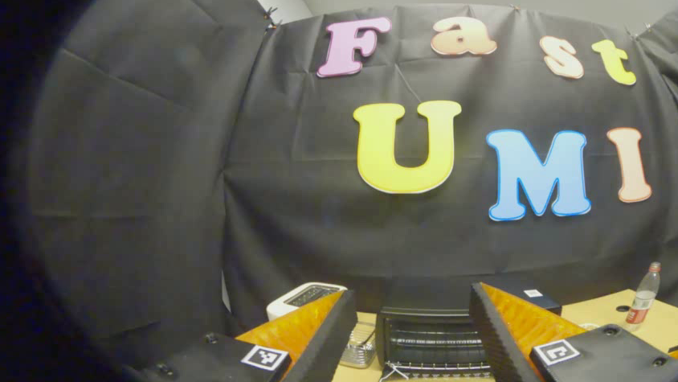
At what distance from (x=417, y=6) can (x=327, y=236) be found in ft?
4.05

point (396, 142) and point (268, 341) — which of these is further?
point (396, 142)

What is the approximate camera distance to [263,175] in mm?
911

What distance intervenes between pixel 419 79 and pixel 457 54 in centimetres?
20.5

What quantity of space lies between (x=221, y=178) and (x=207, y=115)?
0.27 m

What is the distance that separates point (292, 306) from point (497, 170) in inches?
27.62

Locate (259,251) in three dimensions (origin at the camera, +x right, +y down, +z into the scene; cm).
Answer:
(-30.0, 24.8, 89.5)

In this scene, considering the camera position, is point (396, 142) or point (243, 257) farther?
point (243, 257)

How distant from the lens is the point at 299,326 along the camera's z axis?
11.1 cm

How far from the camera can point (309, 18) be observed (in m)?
1.08

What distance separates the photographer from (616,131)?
48.4 cm

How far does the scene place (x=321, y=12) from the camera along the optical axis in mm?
2237

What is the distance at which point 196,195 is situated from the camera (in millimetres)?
778

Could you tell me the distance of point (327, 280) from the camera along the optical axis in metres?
0.82

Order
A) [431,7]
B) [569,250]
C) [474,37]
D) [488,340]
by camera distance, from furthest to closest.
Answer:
[431,7] > [474,37] > [569,250] > [488,340]

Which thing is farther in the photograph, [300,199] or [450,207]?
[300,199]

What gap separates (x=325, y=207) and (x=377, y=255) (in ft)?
0.77

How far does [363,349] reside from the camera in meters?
0.45

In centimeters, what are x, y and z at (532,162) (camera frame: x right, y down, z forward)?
(58.7, -9.3, 62.1)

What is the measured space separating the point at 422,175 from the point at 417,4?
39.55 inches

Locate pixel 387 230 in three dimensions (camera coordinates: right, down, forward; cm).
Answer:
(14.3, 13.6, 75.9)

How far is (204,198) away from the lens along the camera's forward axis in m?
0.81

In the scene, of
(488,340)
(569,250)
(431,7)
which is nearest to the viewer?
(488,340)
